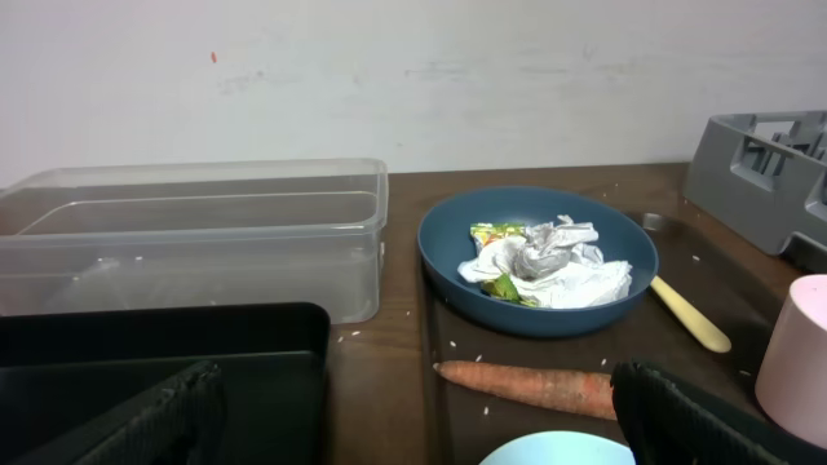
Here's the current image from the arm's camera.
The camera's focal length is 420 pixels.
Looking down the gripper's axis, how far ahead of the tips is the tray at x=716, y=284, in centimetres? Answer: 25.3
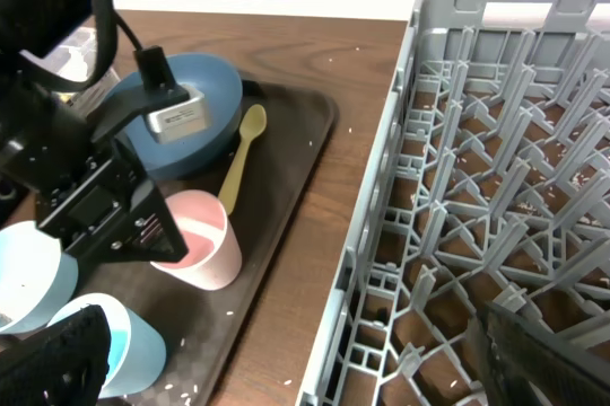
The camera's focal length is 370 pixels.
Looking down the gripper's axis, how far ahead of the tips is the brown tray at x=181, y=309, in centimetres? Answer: 21.1
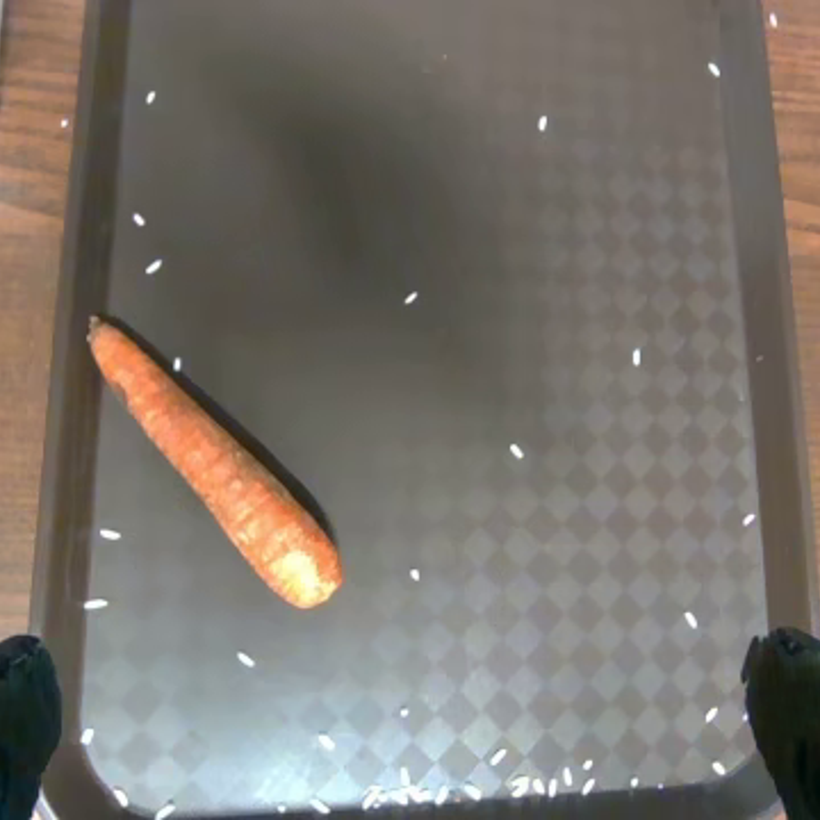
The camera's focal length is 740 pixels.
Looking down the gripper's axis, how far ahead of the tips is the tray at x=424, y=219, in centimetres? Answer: 24.3
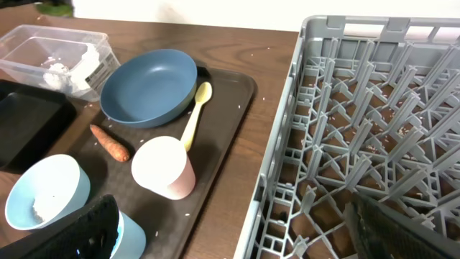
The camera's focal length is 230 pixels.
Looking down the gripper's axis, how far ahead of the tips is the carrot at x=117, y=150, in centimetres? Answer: 28.1
